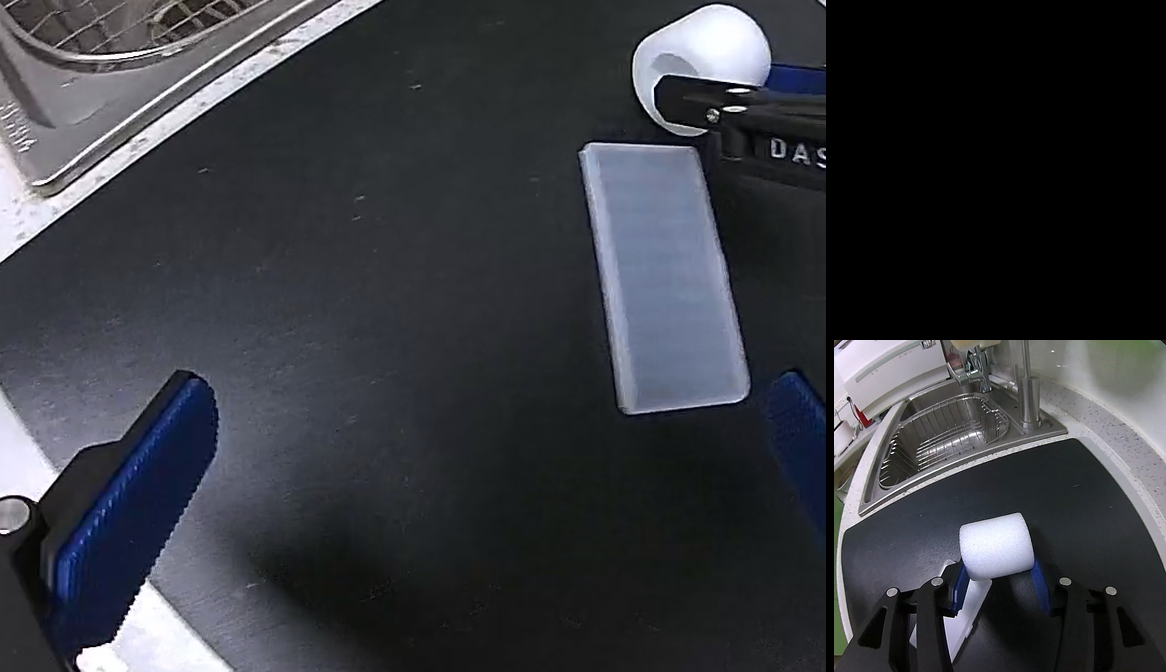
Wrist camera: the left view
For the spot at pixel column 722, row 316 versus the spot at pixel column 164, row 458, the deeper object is the spot at pixel column 722, row 316.
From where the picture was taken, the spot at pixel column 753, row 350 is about 9.3 inches away.
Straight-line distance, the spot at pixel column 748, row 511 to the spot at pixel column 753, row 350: 2.5 inches.
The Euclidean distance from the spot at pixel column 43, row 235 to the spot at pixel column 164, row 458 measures 6.3 inches.
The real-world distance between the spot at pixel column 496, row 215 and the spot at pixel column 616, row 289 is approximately 2.0 inches.
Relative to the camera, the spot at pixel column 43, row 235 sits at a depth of 8.5 inches.
